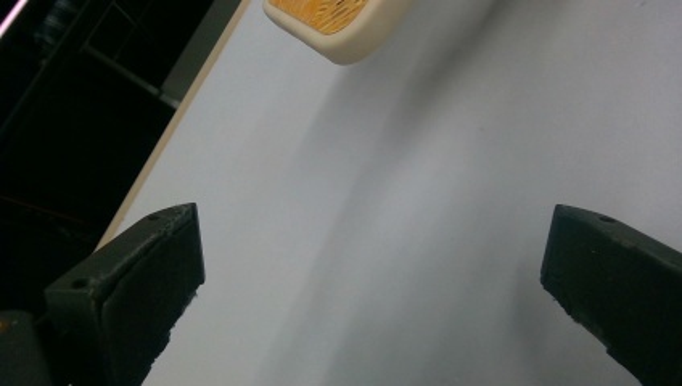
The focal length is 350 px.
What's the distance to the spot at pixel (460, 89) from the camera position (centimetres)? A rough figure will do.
I'd estimate 17 cm.
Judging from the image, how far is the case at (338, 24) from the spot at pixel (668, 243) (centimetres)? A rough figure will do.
I get 12 cm.
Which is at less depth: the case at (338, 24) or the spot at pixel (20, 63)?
I'd say the case at (338, 24).
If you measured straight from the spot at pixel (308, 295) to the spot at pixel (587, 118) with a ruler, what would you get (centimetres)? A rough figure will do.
roughly 15 cm
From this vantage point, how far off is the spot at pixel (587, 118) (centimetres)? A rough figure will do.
Depth: 13 cm.
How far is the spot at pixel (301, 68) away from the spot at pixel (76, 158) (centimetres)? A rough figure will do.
Roughly 129 cm in a straight line.
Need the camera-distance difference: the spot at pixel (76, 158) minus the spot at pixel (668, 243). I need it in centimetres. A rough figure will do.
Roughly 110 cm farther from the camera.
